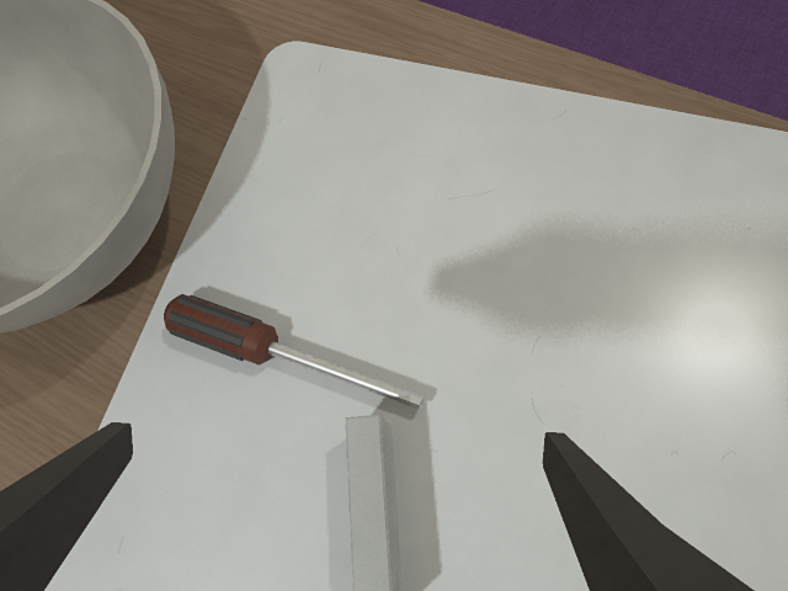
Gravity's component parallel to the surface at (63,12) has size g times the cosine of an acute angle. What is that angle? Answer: 11 deg
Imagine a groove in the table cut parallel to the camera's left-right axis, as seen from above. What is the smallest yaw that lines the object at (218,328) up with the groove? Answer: 21 deg
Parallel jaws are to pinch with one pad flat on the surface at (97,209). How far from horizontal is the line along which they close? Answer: 90 deg
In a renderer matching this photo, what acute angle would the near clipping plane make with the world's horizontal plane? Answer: 21 deg
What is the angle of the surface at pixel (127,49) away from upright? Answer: 17 deg
